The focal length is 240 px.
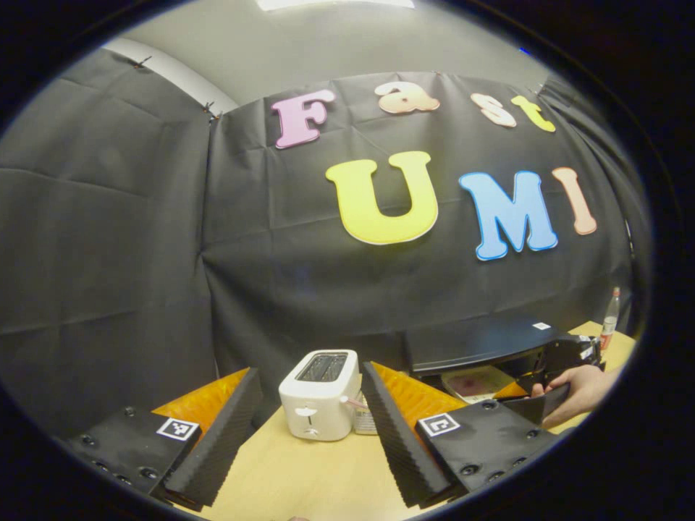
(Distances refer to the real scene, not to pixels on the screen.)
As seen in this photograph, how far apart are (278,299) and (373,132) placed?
0.758m

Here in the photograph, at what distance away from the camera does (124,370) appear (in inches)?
12.35

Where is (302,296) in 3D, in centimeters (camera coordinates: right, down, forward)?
(-13.9, 12.9, 71.3)

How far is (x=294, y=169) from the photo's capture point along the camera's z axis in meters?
0.756

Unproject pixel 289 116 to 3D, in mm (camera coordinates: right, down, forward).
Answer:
(-218, -716, 805)

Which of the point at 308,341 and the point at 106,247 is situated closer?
the point at 106,247

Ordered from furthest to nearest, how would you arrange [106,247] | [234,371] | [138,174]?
[234,371] → [138,174] → [106,247]

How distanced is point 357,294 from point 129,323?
0.670m

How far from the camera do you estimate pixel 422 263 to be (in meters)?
0.668

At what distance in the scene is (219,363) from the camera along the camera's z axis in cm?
70.2

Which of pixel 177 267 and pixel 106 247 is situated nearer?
pixel 106 247

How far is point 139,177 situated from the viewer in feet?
1.553

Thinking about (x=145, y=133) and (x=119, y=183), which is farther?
(x=145, y=133)

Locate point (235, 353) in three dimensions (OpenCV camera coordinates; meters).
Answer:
(-0.405, 0.401, 0.728)

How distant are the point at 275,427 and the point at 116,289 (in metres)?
0.572

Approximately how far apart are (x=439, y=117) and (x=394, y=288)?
2.531 feet

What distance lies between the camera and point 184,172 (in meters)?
0.685

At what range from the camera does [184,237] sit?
2.144 feet

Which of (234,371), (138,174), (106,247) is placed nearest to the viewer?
(106,247)

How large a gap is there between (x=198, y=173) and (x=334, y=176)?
58.5 cm

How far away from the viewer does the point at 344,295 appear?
69.8 centimetres

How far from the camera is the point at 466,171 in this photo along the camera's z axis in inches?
26.38

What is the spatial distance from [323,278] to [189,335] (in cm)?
48.8
